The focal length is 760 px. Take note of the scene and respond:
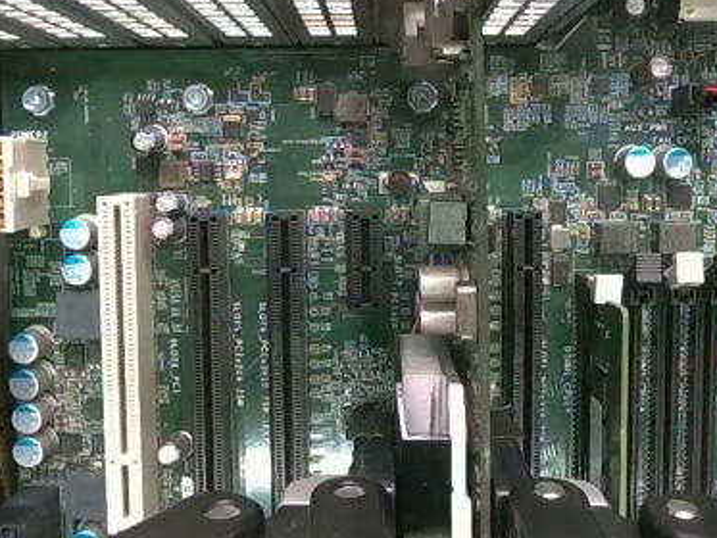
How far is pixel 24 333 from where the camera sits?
0.200 m

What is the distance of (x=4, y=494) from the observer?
0.207m

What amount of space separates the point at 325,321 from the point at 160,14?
3.47 inches

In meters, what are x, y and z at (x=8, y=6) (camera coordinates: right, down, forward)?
(-0.069, -0.052, 0.148)

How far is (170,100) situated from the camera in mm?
197

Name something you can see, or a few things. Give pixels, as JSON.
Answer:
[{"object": "gpu", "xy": [435, 377]}]

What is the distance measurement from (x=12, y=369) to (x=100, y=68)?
82 millimetres

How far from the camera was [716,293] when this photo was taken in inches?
7.45

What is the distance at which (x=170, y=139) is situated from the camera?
0.199 m

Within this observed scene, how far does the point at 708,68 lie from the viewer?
0.624 ft

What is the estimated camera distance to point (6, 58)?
0.643 ft

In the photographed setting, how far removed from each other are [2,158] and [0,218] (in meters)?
0.014

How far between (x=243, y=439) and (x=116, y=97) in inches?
3.79

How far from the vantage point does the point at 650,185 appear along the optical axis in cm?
19.6

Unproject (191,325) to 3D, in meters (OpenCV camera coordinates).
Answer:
(-0.044, 0.015, 0.203)
